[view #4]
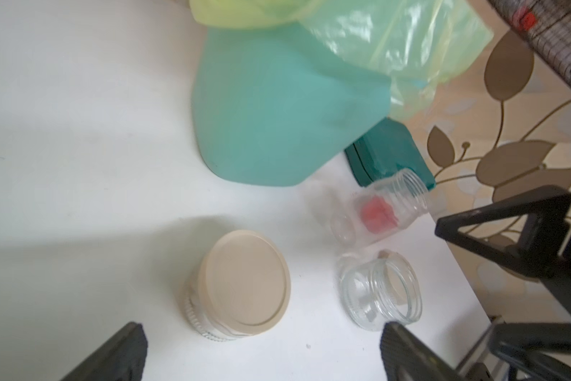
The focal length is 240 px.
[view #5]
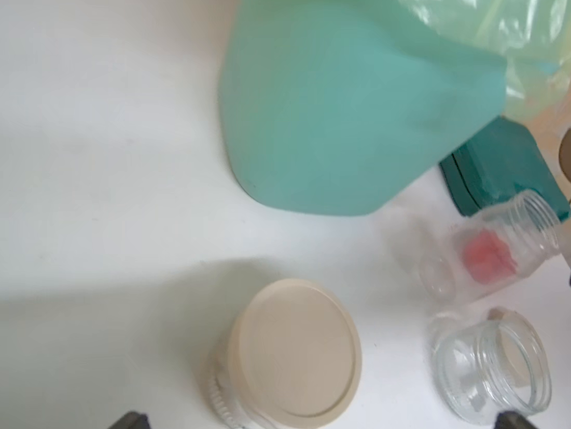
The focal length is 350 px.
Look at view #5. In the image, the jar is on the right.
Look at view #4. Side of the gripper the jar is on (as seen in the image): right
